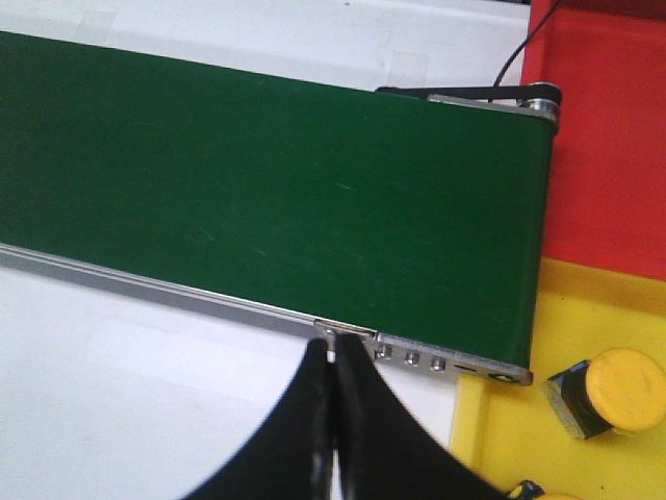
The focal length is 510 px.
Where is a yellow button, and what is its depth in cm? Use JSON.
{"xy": [625, 380], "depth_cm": 24.3}
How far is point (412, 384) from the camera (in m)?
0.323
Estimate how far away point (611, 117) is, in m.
0.384
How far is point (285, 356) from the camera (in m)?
0.335
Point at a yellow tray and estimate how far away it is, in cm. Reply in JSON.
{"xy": [510, 436], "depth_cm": 30.7}
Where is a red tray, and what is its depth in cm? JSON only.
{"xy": [599, 49], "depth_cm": 40.9}
